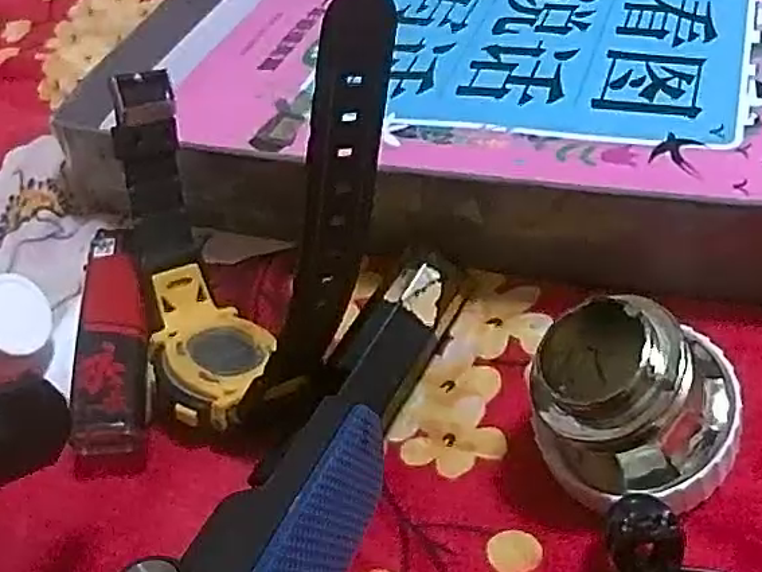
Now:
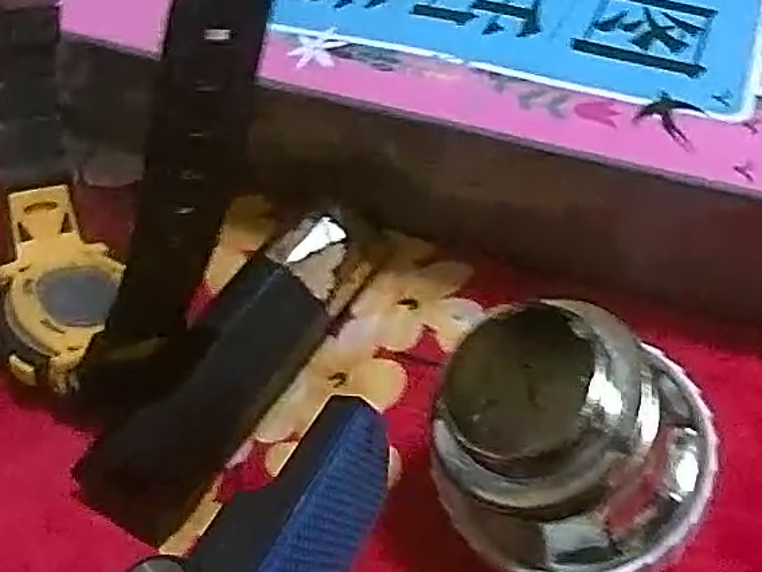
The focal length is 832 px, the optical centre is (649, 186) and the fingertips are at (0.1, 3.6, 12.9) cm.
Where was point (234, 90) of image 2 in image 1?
[360, 188]
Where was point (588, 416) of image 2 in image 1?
[643, 370]
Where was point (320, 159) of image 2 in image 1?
[408, 221]
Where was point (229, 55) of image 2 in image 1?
[355, 164]
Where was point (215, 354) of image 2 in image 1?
[351, 381]
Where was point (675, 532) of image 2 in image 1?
[717, 453]
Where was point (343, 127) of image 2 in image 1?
[421, 193]
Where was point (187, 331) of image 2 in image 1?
[323, 368]
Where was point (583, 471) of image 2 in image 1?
[643, 411]
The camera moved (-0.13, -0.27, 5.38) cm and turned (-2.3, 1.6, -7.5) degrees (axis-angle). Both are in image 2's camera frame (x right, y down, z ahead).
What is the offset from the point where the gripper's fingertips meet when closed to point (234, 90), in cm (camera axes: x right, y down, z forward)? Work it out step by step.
Same point in image 1: (360, 188)
Lens distortion: too large to triangulate
Depth by eye ~ 11.5 cm
Right of the camera ~ -6.3 cm
Down from the camera ~ -1.5 cm
From the fingertips = (right, down, depth) - fingertips = (-6.3, -1.5, 11.5) - (0.1, 3.6, 12.9) = (-6.4, -5.1, -1.4) cm
Between the fingers? no
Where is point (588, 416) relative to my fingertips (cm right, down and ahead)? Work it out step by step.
Same point in image 1: (643, 370)
Lens distortion: small
Without the rotation = (643, 370) rotated by (2.3, -1.6, 7.5) degrees = (598, 332)
Parallax in y = 332 - 416 = -84 px
Pixels from centre = 332 - 186 = 146 px
Depth = (focal length * move down - pixels from centre * move ahead) / parallax = (832 * (-0.27) - 146 * 5.38) / (-84) = (-224.64 - 785.48) / (-84) = -1010.12 / (-84) = 12.0 cm
Right of the camera = (x - centre x) * depth / focal length = (588 - 649) * 12.0 / 832 = -0.9 cm
Down from the camera = (y - centre y) * depth / focal length = (416 - 186) * 12.0 / 832 = 3.3 cm
From the fingertips = (right, down, depth) - fingertips = (-0.9, 3.3, 12.0) - (0.1, 3.6, 12.9) = (-1.0, -0.3, -0.9) cm
Between the fingers? yes
